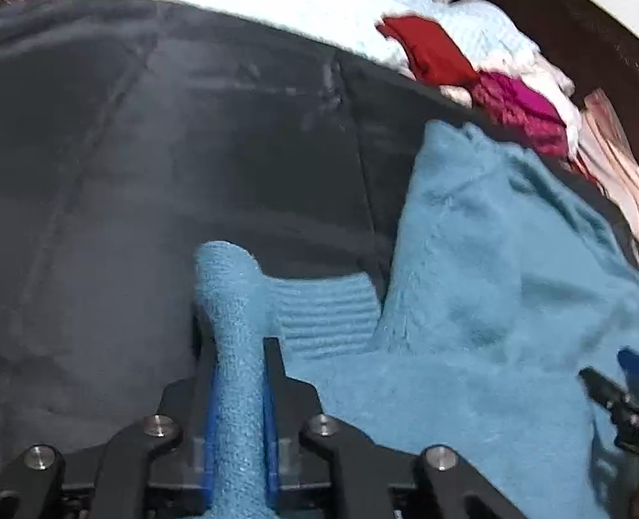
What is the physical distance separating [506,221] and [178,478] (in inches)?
8.83

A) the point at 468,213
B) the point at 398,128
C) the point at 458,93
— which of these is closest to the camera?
the point at 468,213

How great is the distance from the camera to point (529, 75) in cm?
122.0

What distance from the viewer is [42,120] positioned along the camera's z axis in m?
0.165

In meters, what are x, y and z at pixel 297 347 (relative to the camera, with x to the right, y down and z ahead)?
(-0.008, 0.034, 0.148)

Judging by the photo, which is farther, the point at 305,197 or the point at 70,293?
the point at 305,197

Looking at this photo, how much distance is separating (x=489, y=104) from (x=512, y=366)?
3.207ft

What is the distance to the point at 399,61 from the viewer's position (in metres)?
0.889

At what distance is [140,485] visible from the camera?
5.7cm

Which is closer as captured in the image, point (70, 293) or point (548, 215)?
point (70, 293)

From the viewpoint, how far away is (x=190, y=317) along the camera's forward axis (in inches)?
5.82

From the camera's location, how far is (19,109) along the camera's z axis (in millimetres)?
162

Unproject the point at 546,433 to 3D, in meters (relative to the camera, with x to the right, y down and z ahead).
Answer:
(0.116, 0.083, 0.154)

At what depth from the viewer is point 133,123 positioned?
189 millimetres

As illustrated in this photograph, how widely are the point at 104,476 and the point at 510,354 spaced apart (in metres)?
0.189

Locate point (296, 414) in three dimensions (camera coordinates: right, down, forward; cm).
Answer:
(-0.4, 3.7, 8.8)

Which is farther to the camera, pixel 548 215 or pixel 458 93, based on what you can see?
pixel 458 93

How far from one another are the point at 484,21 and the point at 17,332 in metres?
1.853

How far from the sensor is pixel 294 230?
194 millimetres

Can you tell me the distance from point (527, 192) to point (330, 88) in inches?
8.00

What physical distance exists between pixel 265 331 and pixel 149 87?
18.1 cm

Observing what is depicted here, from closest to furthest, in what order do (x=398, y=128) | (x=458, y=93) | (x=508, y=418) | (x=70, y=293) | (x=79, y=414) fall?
1. (x=79, y=414)
2. (x=70, y=293)
3. (x=508, y=418)
4. (x=398, y=128)
5. (x=458, y=93)

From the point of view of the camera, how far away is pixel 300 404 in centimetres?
9.2
